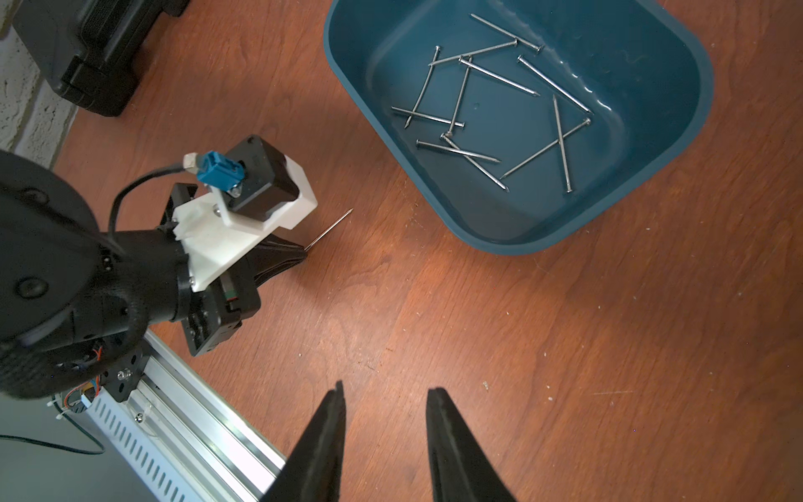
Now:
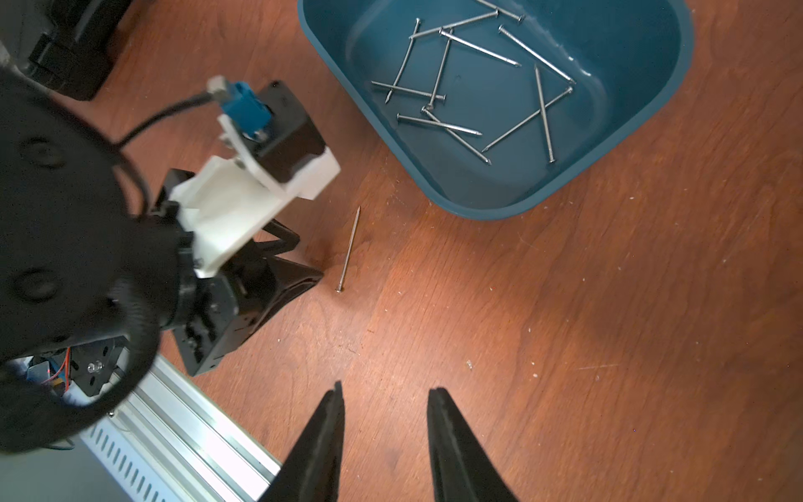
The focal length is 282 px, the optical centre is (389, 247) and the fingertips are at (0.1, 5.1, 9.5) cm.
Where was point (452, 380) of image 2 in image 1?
[468, 399]
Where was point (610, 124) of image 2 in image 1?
[628, 157]
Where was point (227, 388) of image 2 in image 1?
[250, 399]
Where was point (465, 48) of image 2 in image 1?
[484, 76]
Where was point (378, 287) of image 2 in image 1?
[396, 307]
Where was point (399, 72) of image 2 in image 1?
[418, 99]
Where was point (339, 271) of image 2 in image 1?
[358, 290]
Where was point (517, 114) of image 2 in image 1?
[535, 143]
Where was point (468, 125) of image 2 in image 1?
[487, 152]
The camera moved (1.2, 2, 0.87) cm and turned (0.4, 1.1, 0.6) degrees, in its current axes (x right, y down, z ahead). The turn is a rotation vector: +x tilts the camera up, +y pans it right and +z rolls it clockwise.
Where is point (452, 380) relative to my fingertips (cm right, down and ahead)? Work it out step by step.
In image 1: (468, 399)
Lens distortion: small
Corrected for the turn = (468, 399) rotated by (-0.4, -1.1, -0.6) degrees = (464, 400)
Parallax in y = 400 - 380 = 20 px
Pixels from centre = 400 - 247 = 153 px
Depth = (focal length * move down - pixels from centre * move ahead) / parallax = (282 * 2 - 153 * 0.87) / 20 = (564 - 133.11) / 20 = 430.89 / 20 = 21.5 cm
Right of the camera ≈ 4.9 cm
Down from the camera ≈ 9.5 cm
Offset = (right, down, depth) - fingertips = (4.9, 9.5, 21.5) - (0.1, 5.1, 9.5) = (4.8, 4.4, 12.0) cm
If I closed now, would that point be between the fingertips? no
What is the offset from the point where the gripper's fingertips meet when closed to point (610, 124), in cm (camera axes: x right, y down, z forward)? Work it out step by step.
In image 1: (628, 157)
Lens distortion: small
Corrected for the turn = (628, 157) rotated by (-0.4, -1.1, -0.6) degrees = (617, 158)
Parallax in y = 158 - 124 = 34 px
Pixels from centre = 158 - 247 = -89 px
Depth = (focal length * move down - pixels from centre * move ahead) / parallax = (282 * 2 - (-89) * 0.87) / 34 = (564 - (-77.43)) / 34 = 641.43 / 34 = 18.9 cm
Right of the camera ≈ 14.9 cm
Down from the camera ≈ -7.7 cm
Offset = (right, down, depth) - fingertips = (14.9, -7.7, 18.9) - (0.1, 5.1, 9.5) = (14.8, -12.8, 9.4) cm
If I closed now, would that point be between the fingertips? no
